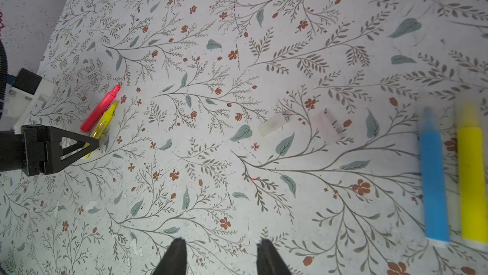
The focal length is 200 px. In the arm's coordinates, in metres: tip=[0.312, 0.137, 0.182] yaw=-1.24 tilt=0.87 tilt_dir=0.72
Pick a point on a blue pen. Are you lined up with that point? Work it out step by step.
Blue pen: pixel (433, 178)
Spot straight below the gripper: (278, 223)
Error right in the picture ≈ 0.147 m
Error up in the picture ≈ 0.040 m
Picture right, in the arm's axes = (cos(yaw), sin(yaw)) = (cos(-1.24), sin(-1.24)) = (0.325, -0.946)
Picture up, in the arm's axes = (-sin(yaw), cos(yaw)) = (0.946, 0.325)
Move = error right × picture right + error up × picture up = 0.147 × (0.325, -0.946) + 0.040 × (0.946, 0.325) = (0.086, -0.126) m
New position = tip + move = (0.312, 0.137) + (0.086, -0.126) = (0.398, 0.011) m
Distance to move = √(0.086² + (-0.126)²) = 0.153 m
Lined up (within 0.02 m)? 0.153 ≥ 0.02, so no
